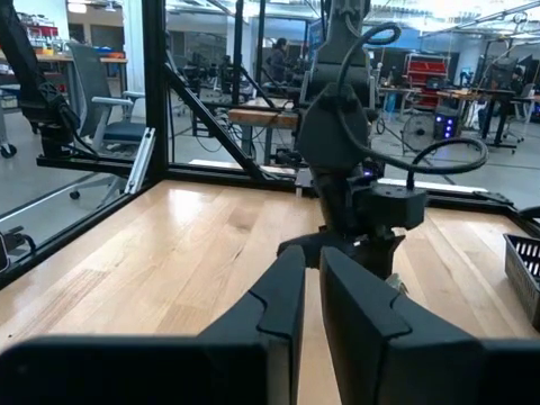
### Quick one: depth of the surface at (333, 295)? Give it in centimeters. Just the number.
9.0

### Next, the distance between the surface at (158, 64) and the surface at (289, 113). Give it in centimeters. Just the number.
137.8

### Compute the norm of the vector from the surface at (496, 262) to the surface at (507, 104). Give it in centimeters. Just the number.
504.1

### Now determine: the surface at (412, 294) or the surface at (507, 104), which is farther from the camera?
surface at (507, 104)

### Verify: the surface at (289, 113) has smaller depth from the camera than the surface at (462, 48).
yes

### Would the surface at (158, 64) be more than 39 cm from the camera in this shot?
yes

### please estimate depth for the surface at (496, 262)
Give it in centimeters. Just the number.
52.3

